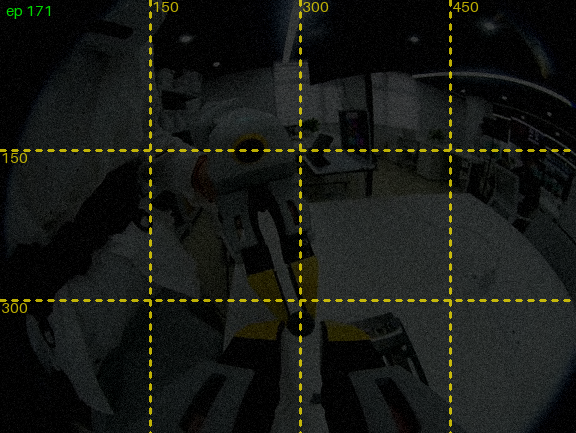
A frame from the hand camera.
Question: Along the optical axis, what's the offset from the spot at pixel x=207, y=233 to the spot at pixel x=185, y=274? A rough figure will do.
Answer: About -172 cm

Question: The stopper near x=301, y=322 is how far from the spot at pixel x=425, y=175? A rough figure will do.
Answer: About 383 cm

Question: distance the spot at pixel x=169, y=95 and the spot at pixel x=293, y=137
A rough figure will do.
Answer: About 193 cm

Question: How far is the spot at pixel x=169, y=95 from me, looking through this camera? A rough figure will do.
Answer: About 149 cm

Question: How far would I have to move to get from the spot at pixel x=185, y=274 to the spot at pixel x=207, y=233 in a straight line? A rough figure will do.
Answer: About 191 cm

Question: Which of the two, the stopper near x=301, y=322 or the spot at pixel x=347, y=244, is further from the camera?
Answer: The spot at pixel x=347, y=244

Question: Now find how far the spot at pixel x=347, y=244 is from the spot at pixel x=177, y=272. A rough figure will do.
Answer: About 39 cm

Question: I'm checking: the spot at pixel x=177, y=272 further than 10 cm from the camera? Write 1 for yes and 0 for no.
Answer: 1

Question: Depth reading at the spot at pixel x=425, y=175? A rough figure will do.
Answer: About 290 cm

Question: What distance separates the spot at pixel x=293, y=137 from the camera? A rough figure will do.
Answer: About 271 cm

